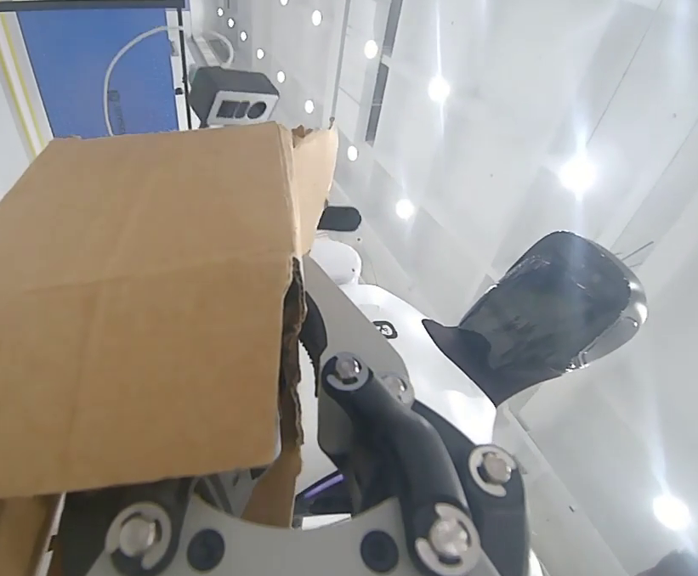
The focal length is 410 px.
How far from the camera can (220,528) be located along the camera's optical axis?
6.1cm

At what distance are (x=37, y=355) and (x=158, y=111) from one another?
3375 millimetres

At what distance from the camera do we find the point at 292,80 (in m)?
7.06

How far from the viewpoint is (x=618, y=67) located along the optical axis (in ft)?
11.94

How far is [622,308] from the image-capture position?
1.736 feet

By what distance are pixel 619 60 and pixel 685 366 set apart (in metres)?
2.69

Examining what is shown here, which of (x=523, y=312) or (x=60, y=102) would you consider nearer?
(x=523, y=312)

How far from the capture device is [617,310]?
53.4 centimetres

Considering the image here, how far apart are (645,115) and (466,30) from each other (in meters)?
2.11

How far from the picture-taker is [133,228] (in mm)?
83

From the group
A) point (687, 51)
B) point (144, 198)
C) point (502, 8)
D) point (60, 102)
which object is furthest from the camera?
point (502, 8)

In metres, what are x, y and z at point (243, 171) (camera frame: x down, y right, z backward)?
(-0.031, -0.028, -0.105)

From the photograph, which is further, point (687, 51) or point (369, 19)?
point (369, 19)

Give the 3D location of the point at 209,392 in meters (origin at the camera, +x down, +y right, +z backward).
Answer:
(0.017, -0.023, -0.065)

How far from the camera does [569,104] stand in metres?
4.05

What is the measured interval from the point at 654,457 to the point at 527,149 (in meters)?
3.19

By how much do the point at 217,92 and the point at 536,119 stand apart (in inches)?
189.15

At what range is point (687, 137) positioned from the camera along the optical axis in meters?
3.46

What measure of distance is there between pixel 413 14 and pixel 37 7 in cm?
431.5

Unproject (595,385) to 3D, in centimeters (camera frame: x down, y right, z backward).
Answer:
(95.6, 242.5, -429.9)

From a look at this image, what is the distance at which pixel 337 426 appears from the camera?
89mm

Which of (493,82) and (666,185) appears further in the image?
(493,82)

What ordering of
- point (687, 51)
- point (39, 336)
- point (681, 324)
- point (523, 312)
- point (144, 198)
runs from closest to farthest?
point (39, 336)
point (144, 198)
point (523, 312)
point (687, 51)
point (681, 324)
